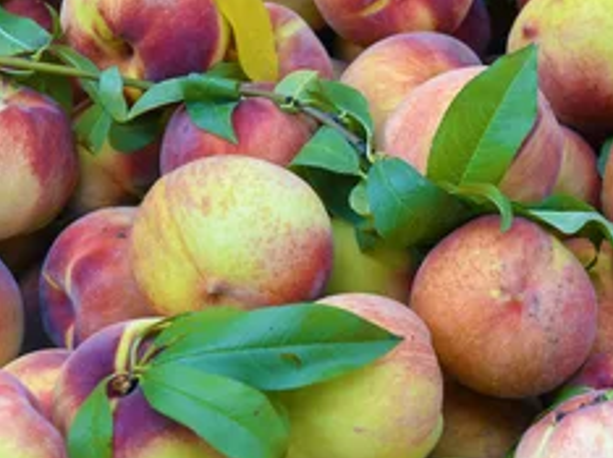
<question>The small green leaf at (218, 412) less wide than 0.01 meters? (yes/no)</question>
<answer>No</answer>
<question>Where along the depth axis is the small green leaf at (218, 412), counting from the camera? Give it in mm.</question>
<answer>~843 millimeters</answer>
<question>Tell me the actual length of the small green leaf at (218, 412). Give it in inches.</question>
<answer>~2.1 inches</answer>
